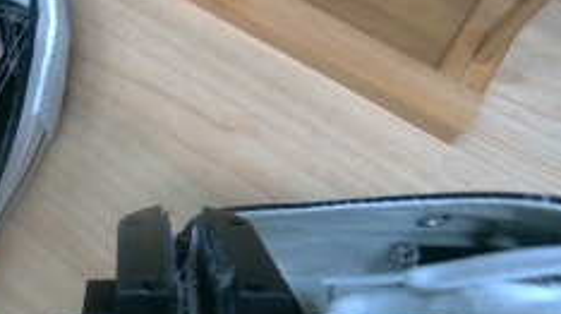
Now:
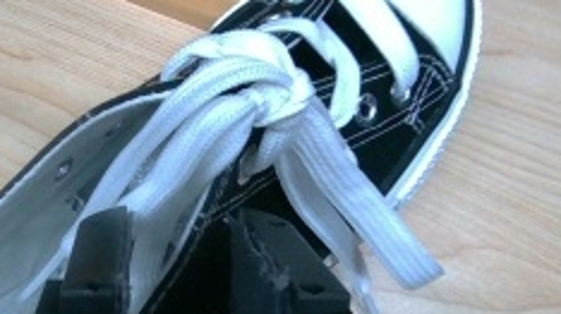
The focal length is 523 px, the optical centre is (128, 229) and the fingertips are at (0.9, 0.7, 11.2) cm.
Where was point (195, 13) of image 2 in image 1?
[412, 107]
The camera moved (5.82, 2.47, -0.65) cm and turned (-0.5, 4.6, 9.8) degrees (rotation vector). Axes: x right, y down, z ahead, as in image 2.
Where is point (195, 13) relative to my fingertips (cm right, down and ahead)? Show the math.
Match in image 1: (412, 107)
Lens distortion: small
With the camera's turn undone = (412, 107) rotated by (0.5, -4.6, -9.8) degrees = (337, 65)
Disparity in x = 337 − 195 = 142 px
Pixels from centre = 337 − 128 = 209 px
Depth = (focal length × move right − pixels from centre × move ahead) ÷ disparity = (523 × 5.82 − 209 × (-0.65)) ÷ 142 = (3043.86 − (-135.85)) ÷ 142 = 3179.71 ÷ 142 = 22.4 cm
Right of the camera = (x − centre x) × depth ÷ focal length = (195 − 128) × 22.4 ÷ 523 = 2.9 cm
Down from the camera = (y − centre y) × depth ÷ focal length = (13 − 229) × 22.4 ÷ 523 = -9.3 cm
Offset = (right, down, depth) − fingertips = (2.9, -9.3, 22.4) − (0.9, 0.7, 11.2) = (2.0, -10.0, 11.2) cm
Is that point where the fingertips would close? no
